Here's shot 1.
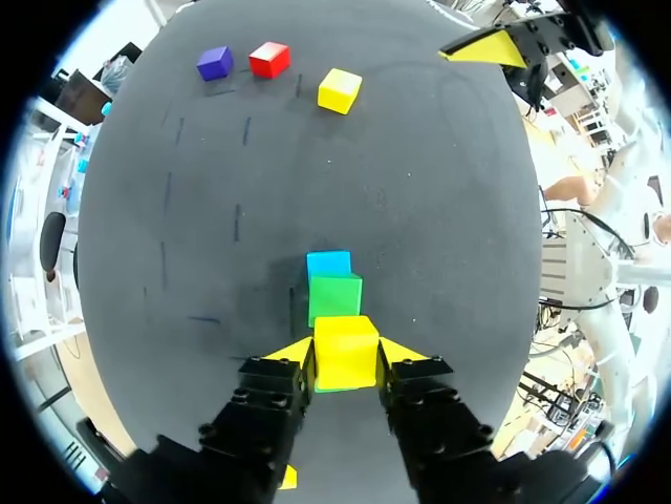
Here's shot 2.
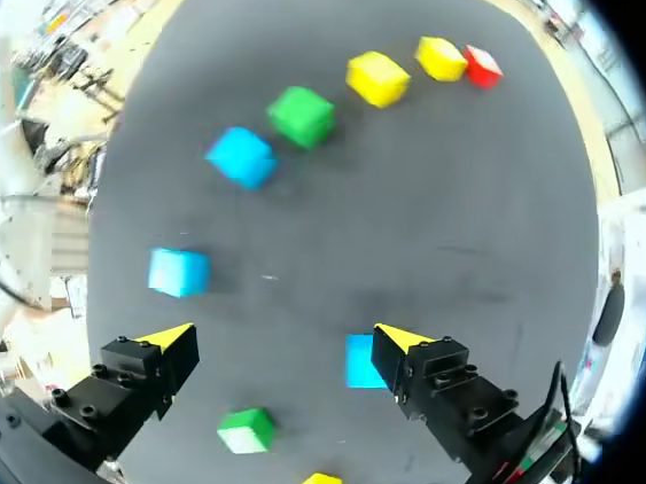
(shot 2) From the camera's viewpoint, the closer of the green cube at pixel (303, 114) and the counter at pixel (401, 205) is the green cube.
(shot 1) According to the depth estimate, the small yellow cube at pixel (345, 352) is 3.9 in from the camera.
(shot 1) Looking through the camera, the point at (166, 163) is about 6.1 in away.
